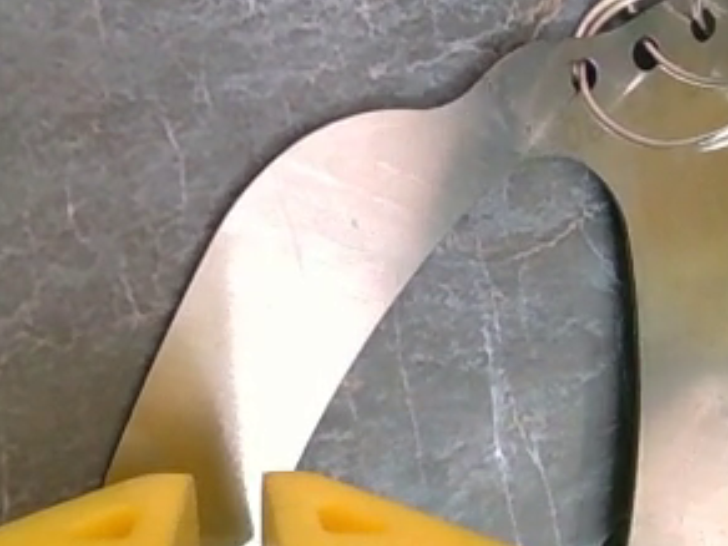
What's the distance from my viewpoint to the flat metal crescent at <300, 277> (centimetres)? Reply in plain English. I'd estimate 10.0 centimetres.
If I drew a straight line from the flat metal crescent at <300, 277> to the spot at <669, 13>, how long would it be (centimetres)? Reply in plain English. Roughly 5.9 centimetres.
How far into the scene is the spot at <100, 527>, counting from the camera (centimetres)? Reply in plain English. That's 8.0 centimetres.
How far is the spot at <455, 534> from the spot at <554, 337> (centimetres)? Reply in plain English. Just about 4.6 centimetres.
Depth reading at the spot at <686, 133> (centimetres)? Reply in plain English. About 12.8 centimetres from the camera.
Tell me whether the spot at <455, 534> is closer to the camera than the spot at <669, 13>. Yes.
